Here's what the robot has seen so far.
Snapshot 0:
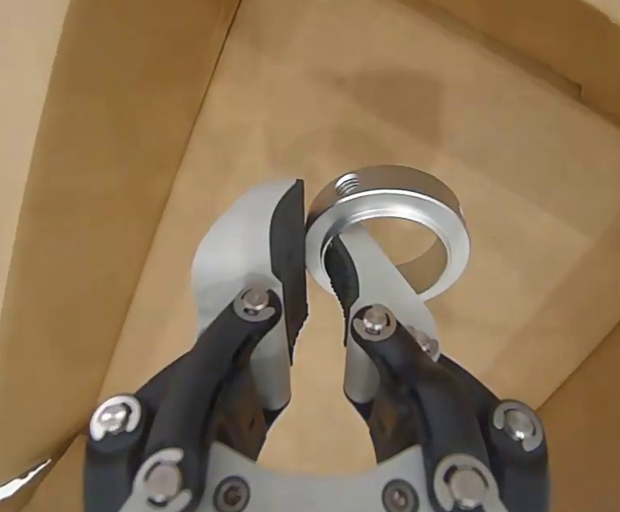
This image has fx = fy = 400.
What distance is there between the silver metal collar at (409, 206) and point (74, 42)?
4.3 in.

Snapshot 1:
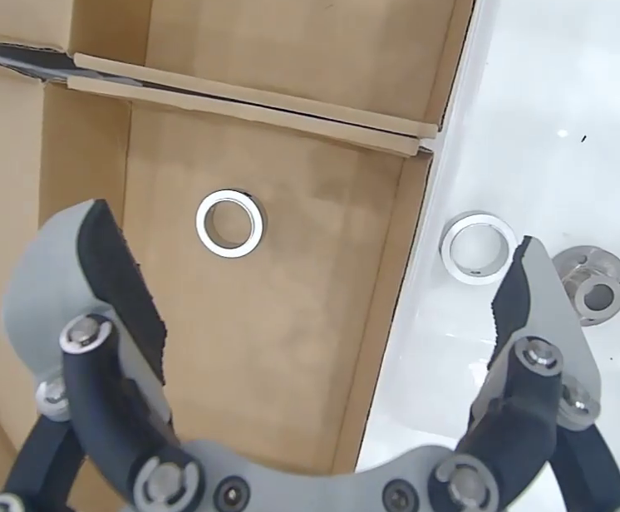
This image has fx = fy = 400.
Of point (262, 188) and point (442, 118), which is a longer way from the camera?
Point (262, 188).

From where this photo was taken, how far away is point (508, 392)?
3.0 in.

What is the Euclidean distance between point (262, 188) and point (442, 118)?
5.4 in.

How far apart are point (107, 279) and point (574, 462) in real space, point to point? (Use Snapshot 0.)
8.6 in.

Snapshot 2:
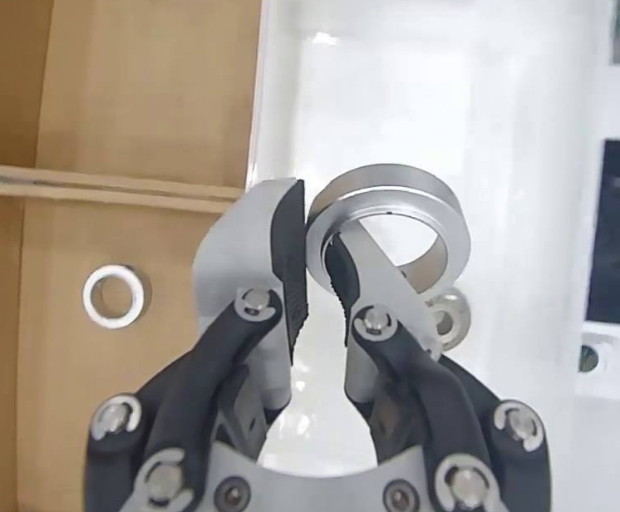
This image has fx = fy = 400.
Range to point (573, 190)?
9.1 in.

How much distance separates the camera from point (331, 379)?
12.8 in.

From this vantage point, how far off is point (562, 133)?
9.7 in.

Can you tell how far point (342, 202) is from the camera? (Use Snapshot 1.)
11.0 in.

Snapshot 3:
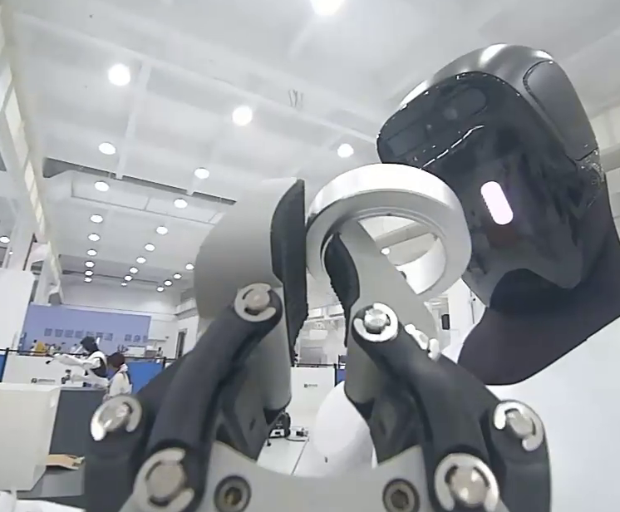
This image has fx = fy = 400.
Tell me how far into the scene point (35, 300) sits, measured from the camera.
277.5 in.

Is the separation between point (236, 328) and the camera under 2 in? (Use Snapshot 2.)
No.

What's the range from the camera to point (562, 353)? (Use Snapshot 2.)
9.2 in.

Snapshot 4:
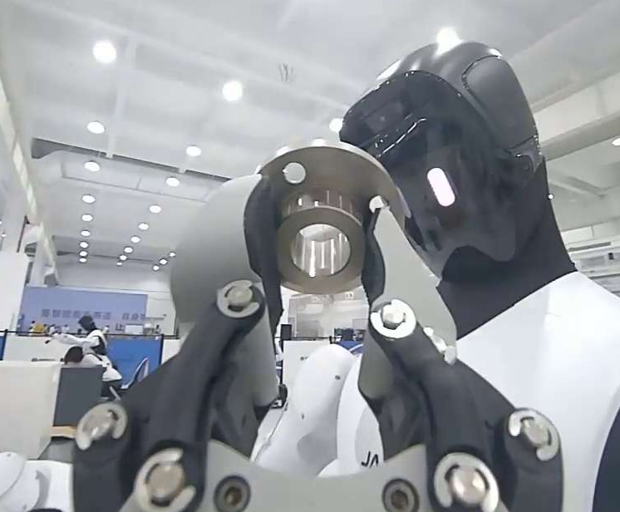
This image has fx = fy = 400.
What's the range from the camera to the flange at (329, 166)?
4.9 in.

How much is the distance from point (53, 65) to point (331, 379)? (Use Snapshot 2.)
13.6 in.

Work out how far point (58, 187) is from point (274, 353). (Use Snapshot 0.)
4.1 in.

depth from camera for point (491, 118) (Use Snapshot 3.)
11.7 in.

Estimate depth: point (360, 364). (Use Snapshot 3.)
3.5 in.

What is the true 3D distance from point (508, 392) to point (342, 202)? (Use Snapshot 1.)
8.3 in.

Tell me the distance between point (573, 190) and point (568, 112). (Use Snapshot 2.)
2.1 in.

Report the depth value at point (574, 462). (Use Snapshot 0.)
6.4 in.

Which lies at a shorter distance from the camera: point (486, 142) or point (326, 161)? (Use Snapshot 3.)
Point (486, 142).

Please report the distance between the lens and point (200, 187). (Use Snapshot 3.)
291.7 in.

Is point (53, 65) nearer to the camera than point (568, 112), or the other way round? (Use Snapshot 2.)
Point (568, 112).

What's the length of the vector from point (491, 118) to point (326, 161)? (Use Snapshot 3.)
255.3 in.

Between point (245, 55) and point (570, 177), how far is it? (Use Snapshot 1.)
9.1 in.

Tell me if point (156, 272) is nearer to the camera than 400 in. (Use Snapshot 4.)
Yes.

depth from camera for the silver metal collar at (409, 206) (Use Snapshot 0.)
4.3 in.

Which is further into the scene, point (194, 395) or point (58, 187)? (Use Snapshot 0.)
Point (58, 187).

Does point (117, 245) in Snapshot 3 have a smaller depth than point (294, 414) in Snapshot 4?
No.

